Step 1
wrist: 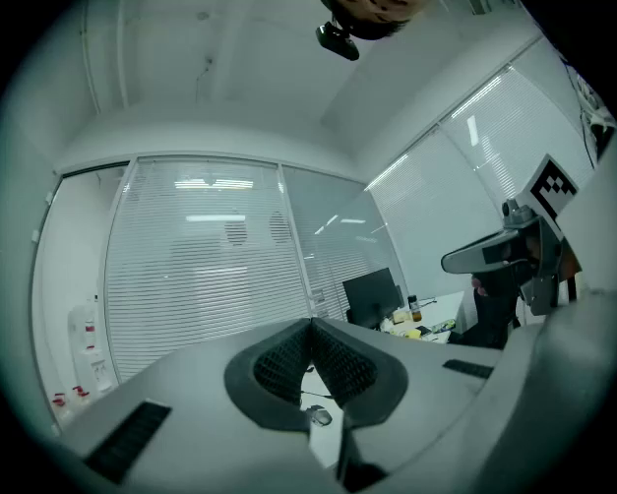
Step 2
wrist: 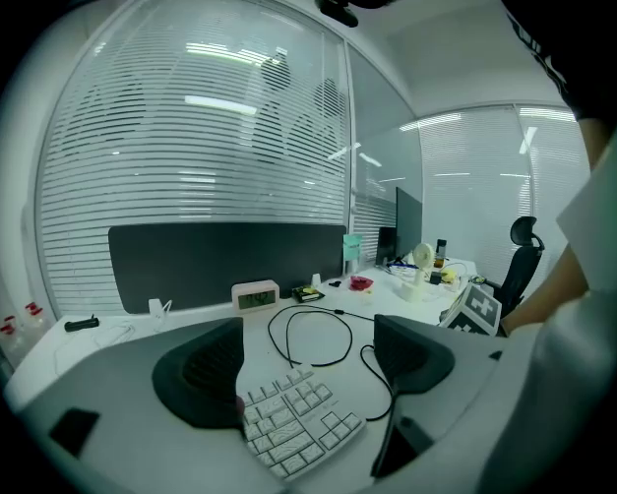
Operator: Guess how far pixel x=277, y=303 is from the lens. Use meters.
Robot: 0.45 meters
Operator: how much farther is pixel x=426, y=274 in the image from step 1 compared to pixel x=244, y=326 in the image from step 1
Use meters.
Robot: 0.65 meters
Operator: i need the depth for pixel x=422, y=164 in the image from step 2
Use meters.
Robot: 1.34 meters
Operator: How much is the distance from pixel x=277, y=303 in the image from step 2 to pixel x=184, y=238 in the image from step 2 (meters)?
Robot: 0.33 meters
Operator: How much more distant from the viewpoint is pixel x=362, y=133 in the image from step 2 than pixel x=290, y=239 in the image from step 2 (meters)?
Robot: 0.21 meters
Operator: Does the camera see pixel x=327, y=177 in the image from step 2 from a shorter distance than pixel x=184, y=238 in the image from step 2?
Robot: No
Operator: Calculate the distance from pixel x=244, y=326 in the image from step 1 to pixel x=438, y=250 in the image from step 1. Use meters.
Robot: 1.94 meters
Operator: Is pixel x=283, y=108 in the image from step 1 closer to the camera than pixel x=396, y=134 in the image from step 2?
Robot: No
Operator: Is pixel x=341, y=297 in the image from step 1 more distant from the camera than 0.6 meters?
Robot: Yes
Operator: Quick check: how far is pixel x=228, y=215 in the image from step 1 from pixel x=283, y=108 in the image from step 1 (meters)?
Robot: 2.29 meters
